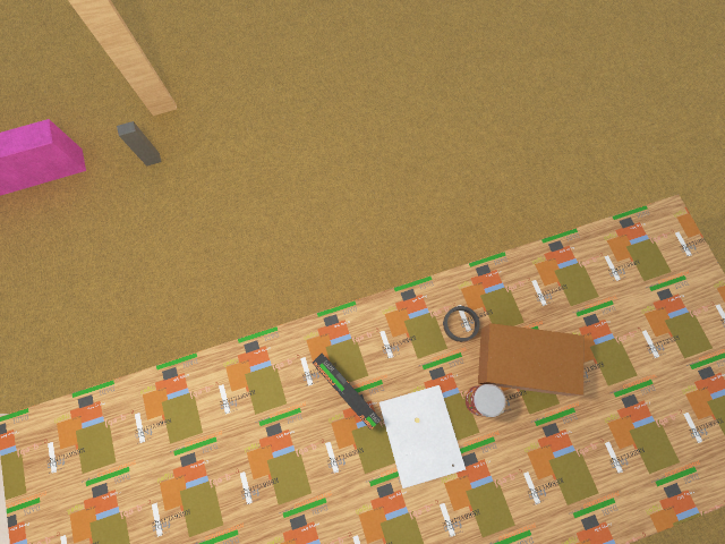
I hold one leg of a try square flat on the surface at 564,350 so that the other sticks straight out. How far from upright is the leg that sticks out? 0 deg.
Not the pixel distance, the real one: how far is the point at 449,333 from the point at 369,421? 301 mm.
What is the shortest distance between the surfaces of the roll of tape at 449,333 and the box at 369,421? 273 mm.
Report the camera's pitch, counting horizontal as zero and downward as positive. 74 deg.
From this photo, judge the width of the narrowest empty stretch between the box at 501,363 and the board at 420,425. 97 mm.
